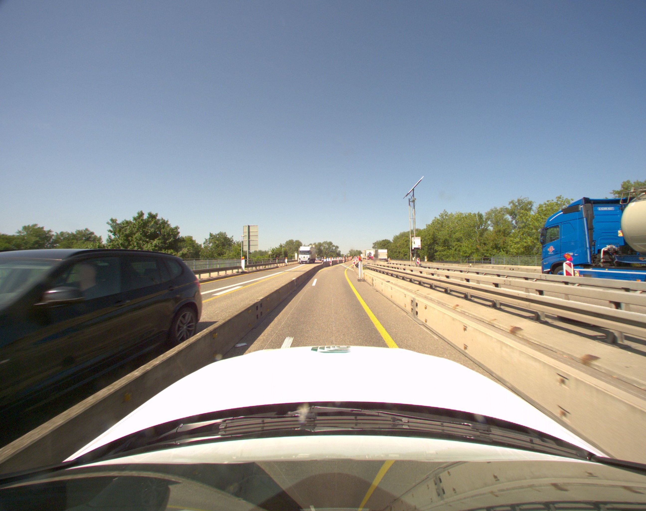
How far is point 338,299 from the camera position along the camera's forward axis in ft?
28.4

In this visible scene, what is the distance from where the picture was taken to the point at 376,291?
10477 mm

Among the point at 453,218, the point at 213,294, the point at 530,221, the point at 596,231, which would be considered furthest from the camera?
the point at 453,218

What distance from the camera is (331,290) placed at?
429 inches

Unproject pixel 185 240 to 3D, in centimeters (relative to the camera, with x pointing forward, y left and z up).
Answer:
(2690, 1582, 147)

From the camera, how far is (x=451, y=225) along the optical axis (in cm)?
5745

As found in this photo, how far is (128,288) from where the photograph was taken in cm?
290

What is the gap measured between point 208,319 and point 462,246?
50499mm

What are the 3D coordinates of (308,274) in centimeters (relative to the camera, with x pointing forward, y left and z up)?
(1751, 139, -145)

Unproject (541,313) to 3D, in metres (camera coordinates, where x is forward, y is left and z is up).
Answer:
(5.52, -4.88, -1.34)

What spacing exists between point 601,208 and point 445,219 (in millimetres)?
49934

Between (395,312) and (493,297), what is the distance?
2438 millimetres

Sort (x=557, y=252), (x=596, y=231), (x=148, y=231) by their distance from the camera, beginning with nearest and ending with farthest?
1. (x=596, y=231)
2. (x=557, y=252)
3. (x=148, y=231)

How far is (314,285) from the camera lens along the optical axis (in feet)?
41.2

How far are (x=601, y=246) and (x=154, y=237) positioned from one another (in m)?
32.8

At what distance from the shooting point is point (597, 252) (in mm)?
9886

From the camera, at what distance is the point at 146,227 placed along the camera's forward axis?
25084mm

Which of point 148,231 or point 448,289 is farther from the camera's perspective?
point 148,231

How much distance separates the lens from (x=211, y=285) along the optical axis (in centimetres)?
509

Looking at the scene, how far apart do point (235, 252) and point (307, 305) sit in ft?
117

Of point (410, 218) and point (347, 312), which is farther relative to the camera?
point (410, 218)

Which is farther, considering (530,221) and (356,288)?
(530,221)

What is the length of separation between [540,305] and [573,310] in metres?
0.57
